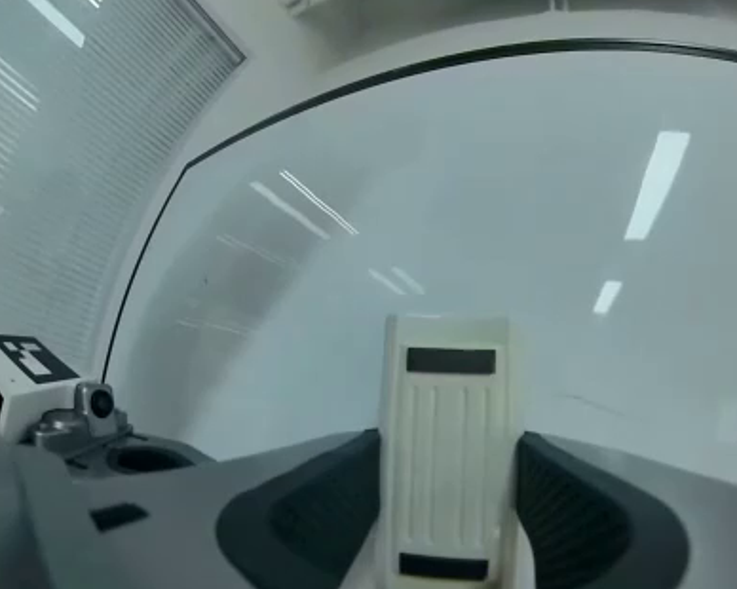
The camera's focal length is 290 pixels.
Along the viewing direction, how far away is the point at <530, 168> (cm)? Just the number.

15.6

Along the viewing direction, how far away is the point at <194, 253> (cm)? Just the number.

39.8

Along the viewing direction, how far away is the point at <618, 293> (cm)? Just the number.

10.5

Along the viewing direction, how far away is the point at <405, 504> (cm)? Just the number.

8.5

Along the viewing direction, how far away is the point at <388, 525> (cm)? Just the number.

8.5

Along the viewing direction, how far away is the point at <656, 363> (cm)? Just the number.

8.6

